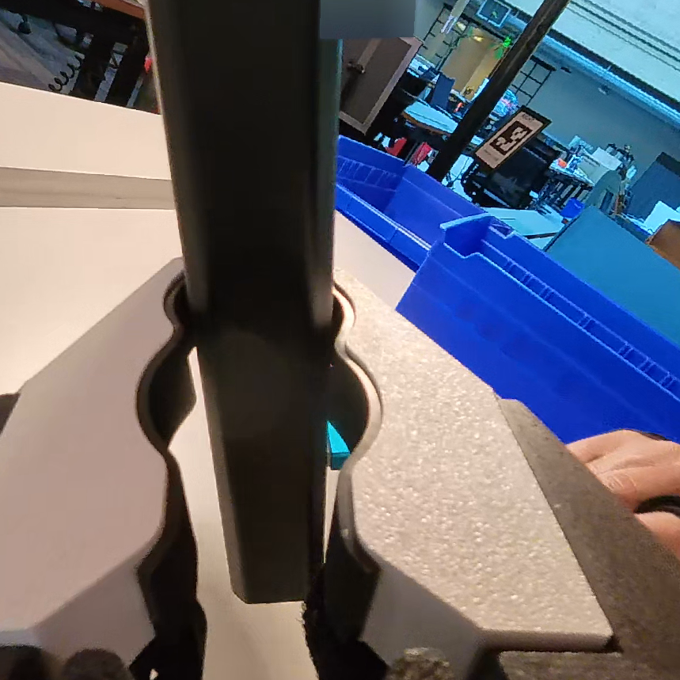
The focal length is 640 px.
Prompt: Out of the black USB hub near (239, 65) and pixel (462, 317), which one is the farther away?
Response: Pixel (462, 317) is further away.

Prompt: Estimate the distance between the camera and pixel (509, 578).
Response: 72 mm.

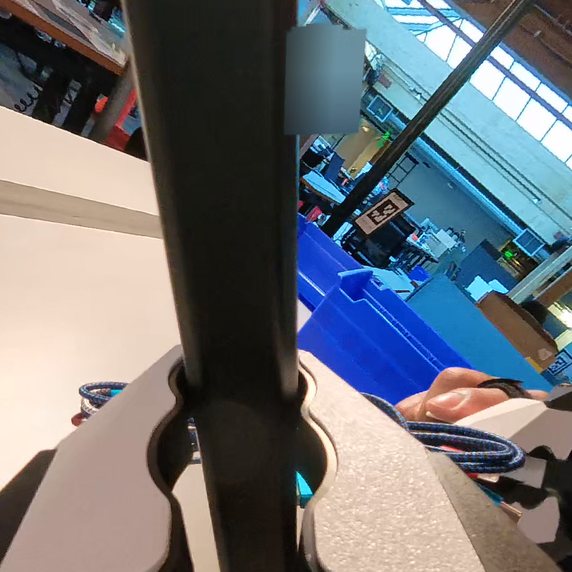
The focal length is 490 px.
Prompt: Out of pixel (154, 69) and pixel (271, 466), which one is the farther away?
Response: Pixel (271, 466) is further away.

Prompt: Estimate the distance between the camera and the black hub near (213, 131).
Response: 79 mm.

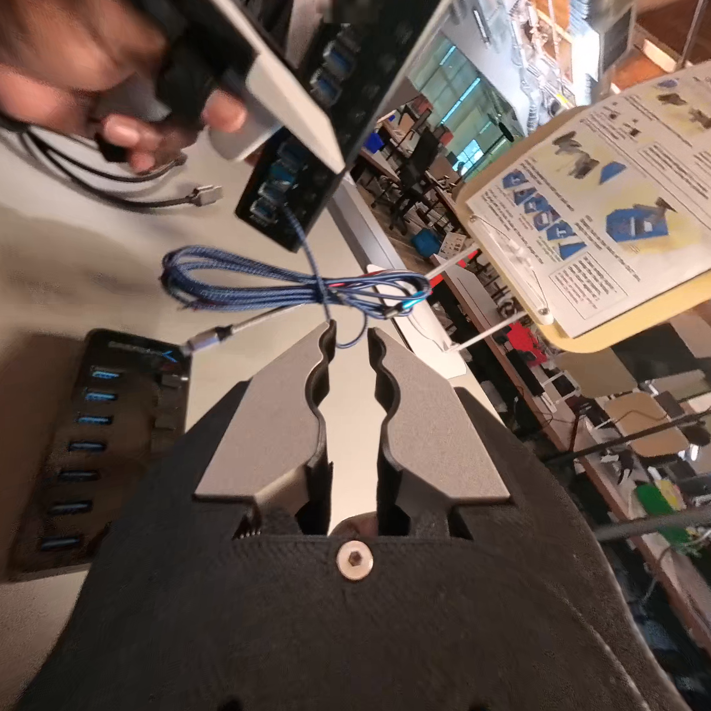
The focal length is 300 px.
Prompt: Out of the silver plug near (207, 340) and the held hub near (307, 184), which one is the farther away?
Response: The held hub is further away.

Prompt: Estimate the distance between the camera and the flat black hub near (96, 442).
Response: 131 mm.

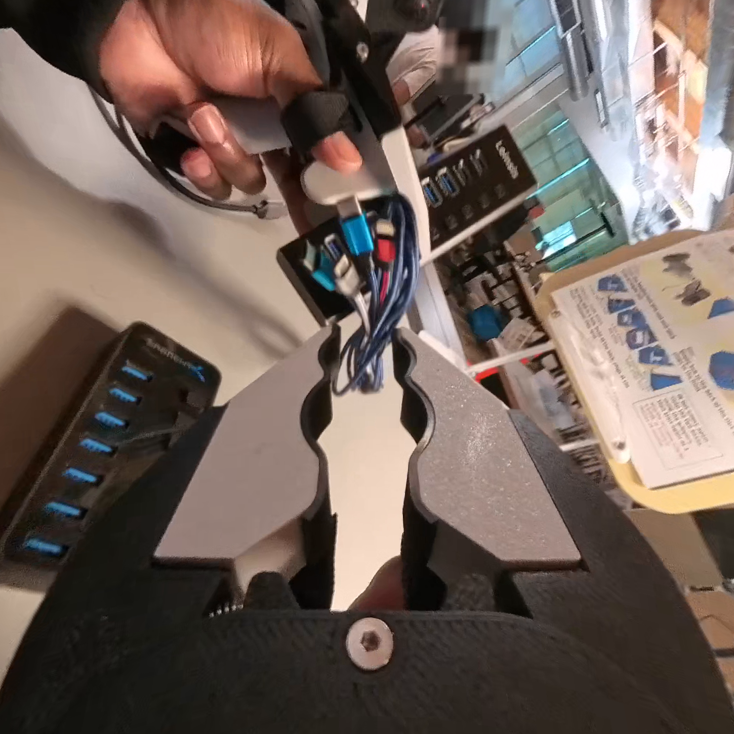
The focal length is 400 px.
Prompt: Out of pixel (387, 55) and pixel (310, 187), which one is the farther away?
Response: Pixel (387, 55) is further away.

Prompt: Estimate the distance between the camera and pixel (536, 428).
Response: 93 mm.

